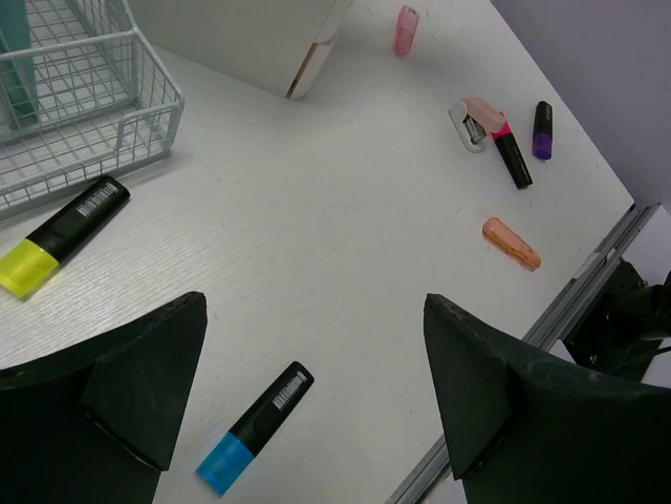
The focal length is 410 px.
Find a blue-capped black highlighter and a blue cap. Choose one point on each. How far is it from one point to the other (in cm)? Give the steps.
Blue-capped black highlighter: pixel (253, 431), depth ≈ 29.7 cm
Blue cap: pixel (229, 459), depth ≈ 28.4 cm
Gap across the image ≈ 2.0 cm
Depth gap = 29.7 − 28.4 = 1.3 cm
Total distance = √(gap across the image² + depth gap²) = √(2.0² + 1.3²) = 2.4 cm
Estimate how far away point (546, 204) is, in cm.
55.4
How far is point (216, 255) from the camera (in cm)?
34.2
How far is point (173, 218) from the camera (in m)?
0.336
